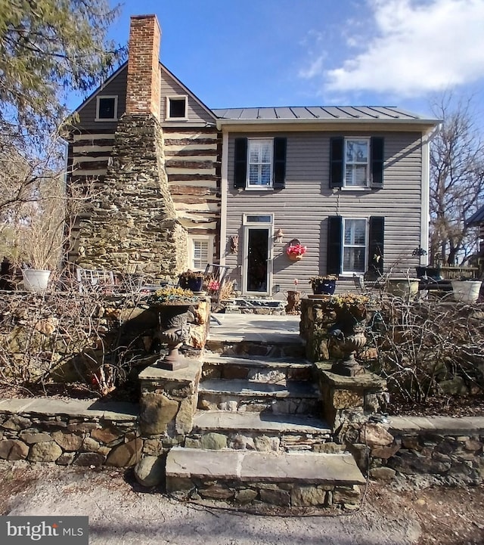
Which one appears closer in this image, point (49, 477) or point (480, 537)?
point (480, 537)

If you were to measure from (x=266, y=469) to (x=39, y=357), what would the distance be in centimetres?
271

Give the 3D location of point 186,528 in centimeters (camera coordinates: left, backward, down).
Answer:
(36, -225, 166)

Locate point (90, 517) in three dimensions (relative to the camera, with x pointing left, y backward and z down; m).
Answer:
(1.02, -2.33, 1.64)

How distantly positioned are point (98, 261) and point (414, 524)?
818cm

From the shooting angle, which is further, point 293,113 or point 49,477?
point 293,113

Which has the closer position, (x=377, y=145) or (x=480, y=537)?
(x=480, y=537)

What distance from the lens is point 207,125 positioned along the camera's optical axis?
32.3 ft

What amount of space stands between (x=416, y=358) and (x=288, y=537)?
2126 mm

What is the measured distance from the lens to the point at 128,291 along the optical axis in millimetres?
4082

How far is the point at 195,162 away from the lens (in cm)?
984

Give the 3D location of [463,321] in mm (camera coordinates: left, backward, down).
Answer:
(-2370, -3717, 525)

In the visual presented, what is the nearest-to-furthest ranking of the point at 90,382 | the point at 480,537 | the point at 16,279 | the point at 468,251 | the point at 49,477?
the point at 480,537, the point at 49,477, the point at 90,382, the point at 16,279, the point at 468,251

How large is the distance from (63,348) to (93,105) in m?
8.79

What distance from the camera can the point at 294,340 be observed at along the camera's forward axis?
13.0 feet

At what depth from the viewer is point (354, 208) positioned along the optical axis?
9508mm

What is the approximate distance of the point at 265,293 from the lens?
956 cm

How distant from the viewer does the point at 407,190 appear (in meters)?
9.41

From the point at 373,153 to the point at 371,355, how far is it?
7446 mm

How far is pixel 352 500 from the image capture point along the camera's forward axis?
246cm

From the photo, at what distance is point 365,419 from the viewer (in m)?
2.84

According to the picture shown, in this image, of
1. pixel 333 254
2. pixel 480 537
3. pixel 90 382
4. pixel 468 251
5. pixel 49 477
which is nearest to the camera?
pixel 480 537

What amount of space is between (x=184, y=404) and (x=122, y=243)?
667cm
